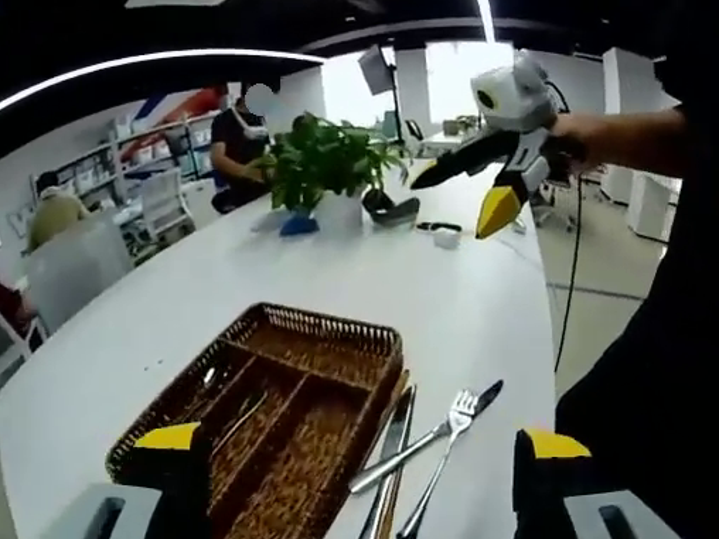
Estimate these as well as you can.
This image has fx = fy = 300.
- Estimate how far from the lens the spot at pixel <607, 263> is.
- 1769 mm
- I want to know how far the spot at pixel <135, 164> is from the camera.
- 3720 mm
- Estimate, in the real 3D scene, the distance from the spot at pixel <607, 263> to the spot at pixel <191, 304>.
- 2620 mm
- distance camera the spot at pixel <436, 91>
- 4439 mm
